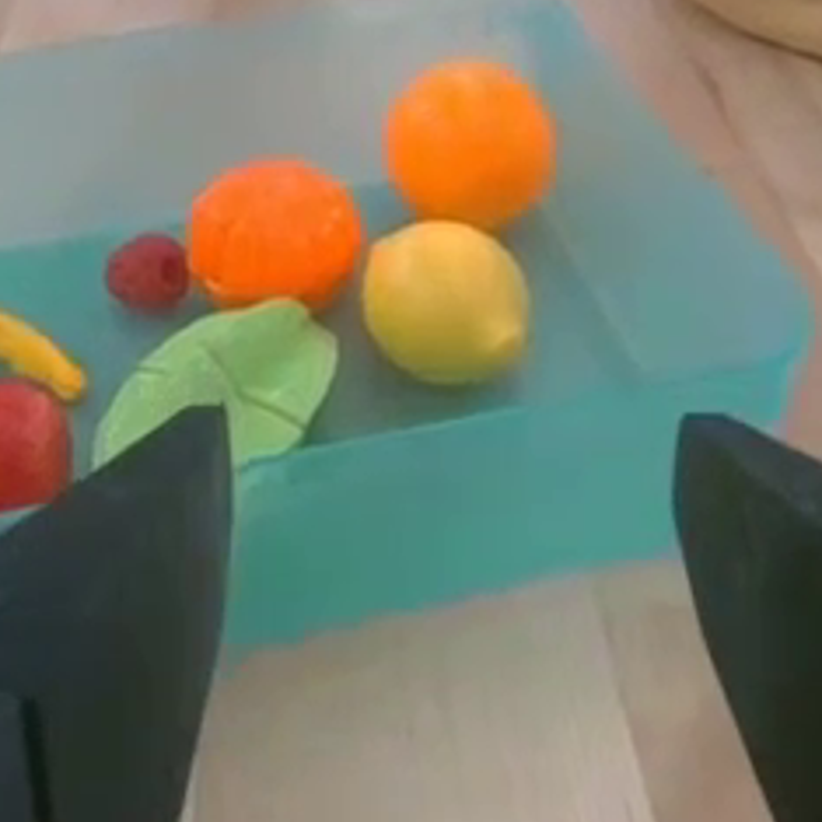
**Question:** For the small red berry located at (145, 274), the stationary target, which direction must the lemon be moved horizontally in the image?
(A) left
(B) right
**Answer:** A

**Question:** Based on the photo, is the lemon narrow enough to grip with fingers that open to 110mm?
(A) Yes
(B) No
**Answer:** A

